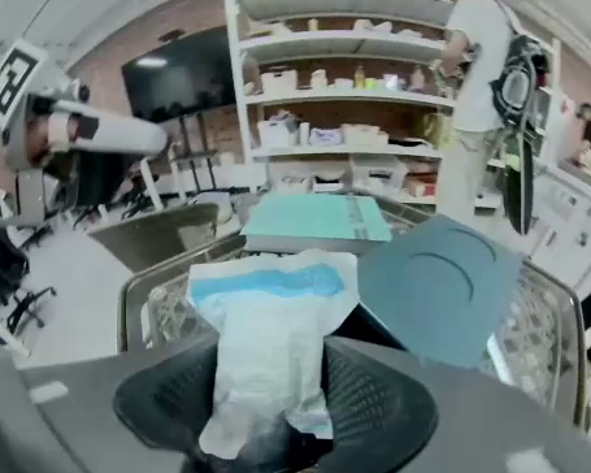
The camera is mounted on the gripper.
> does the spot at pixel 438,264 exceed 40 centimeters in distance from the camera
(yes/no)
no
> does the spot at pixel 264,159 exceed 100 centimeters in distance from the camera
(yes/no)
yes
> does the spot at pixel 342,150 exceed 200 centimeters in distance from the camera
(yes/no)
no
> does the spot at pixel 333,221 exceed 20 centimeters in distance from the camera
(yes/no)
yes
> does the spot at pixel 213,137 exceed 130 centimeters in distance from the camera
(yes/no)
yes
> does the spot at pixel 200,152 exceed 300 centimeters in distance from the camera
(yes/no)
no
